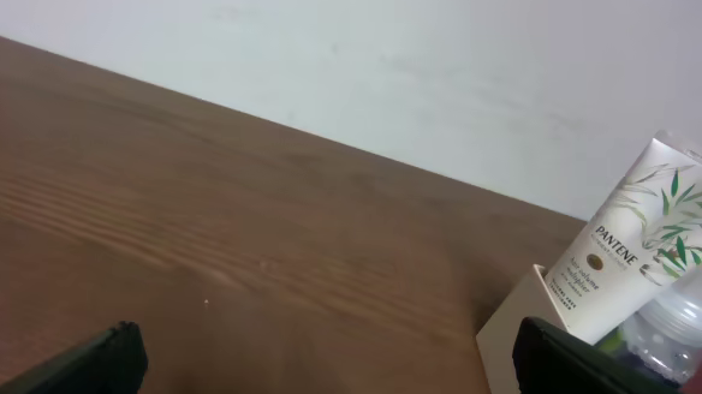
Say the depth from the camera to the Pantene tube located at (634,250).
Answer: About 24.1cm
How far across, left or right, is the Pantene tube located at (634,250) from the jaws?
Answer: Right: 19.6cm
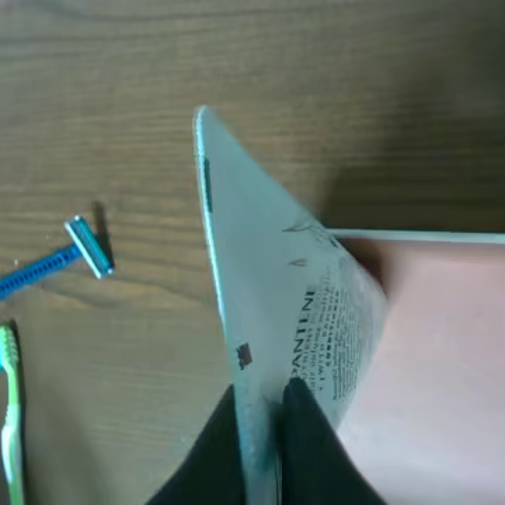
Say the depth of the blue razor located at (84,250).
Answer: About 30.3cm
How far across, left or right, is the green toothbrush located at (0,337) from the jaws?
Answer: Left: 19.1cm
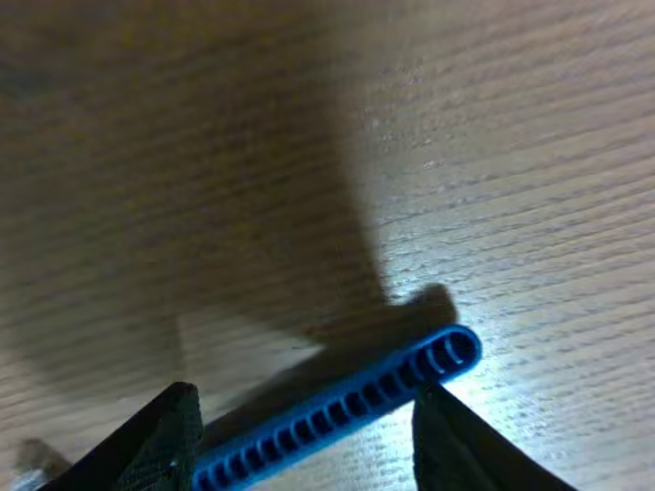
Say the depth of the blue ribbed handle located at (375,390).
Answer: About 10.2cm
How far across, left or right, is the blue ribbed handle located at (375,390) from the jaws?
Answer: Right: 1.9cm
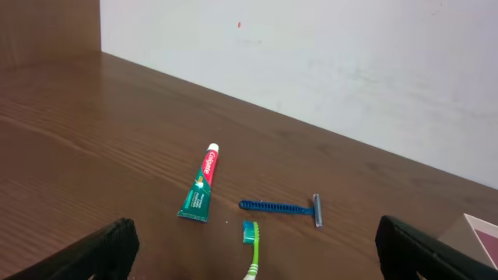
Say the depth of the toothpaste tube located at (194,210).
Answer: About 29.7cm
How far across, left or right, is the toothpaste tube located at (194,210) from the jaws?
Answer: Left: 6.5cm
